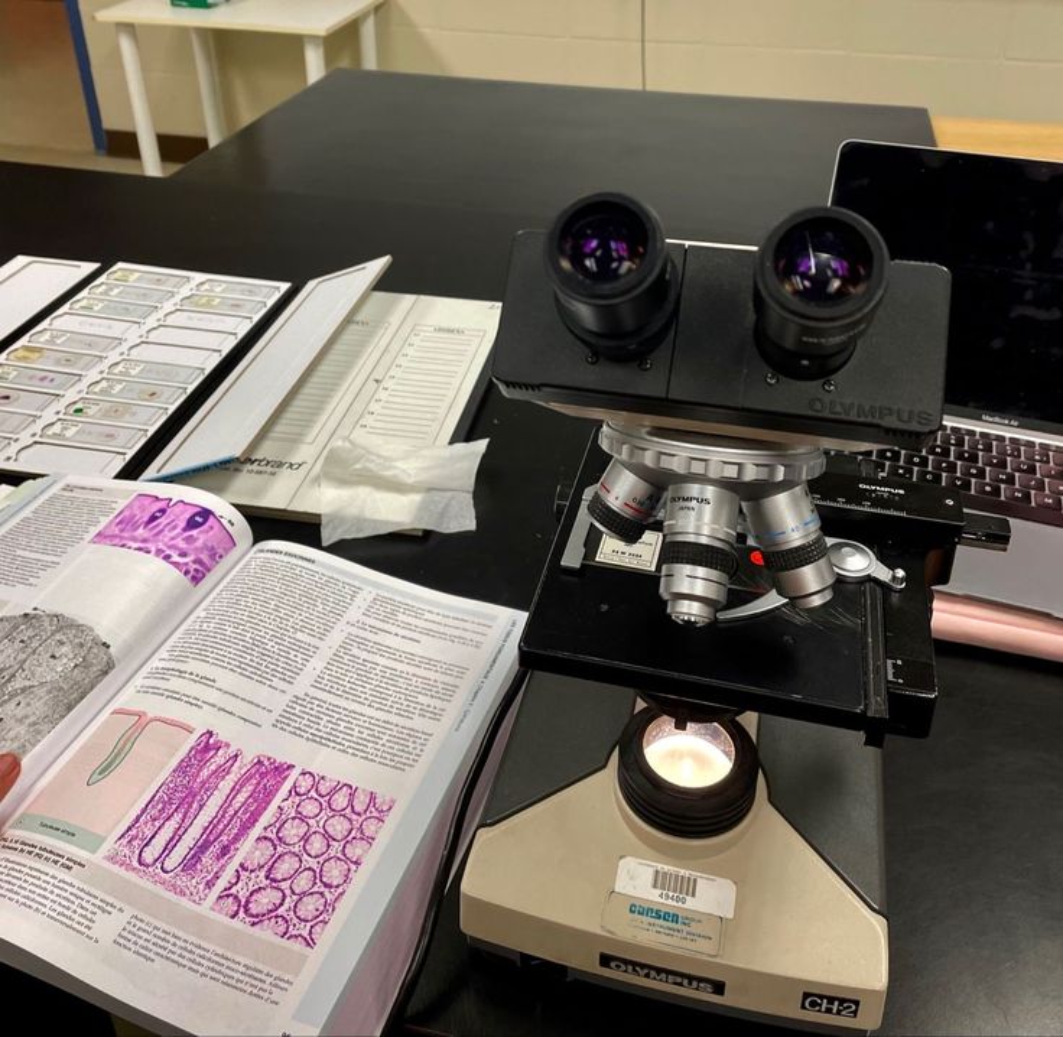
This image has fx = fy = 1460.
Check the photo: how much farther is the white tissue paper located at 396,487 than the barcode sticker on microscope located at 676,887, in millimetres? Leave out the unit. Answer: 235
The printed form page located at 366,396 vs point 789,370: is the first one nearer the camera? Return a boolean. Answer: false
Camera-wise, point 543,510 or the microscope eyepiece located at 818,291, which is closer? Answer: microscope eyepiece located at 818,291
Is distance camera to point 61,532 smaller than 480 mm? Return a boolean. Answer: false
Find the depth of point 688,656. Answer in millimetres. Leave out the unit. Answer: 603
